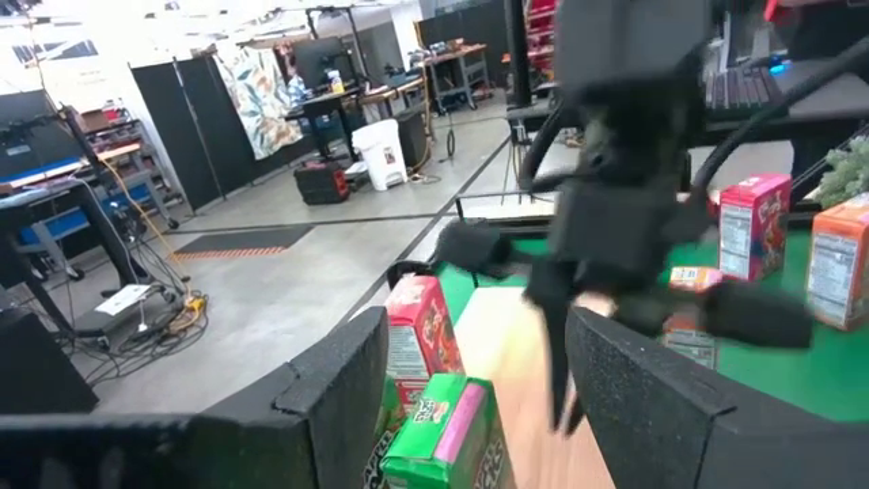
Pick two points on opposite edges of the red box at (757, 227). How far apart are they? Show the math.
True span ≈ 8.3 cm
Endpoints: (720, 226), (786, 228)
Apparent span = √((786 − 720)² + (228 − 226)²) = 66 px
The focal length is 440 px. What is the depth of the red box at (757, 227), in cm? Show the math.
Depth = focal length × true span ÷ apparent span = 440 × 8.3 ÷ 66 = 55.3 cm
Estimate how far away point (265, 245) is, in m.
3.85
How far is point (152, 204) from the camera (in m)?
4.98
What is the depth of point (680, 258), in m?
0.64
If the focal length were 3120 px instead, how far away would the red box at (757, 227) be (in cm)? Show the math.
Depth = focal length × true span ÷ apparent span = 3120 × 8.3 ÷ 66 = 392.4 cm
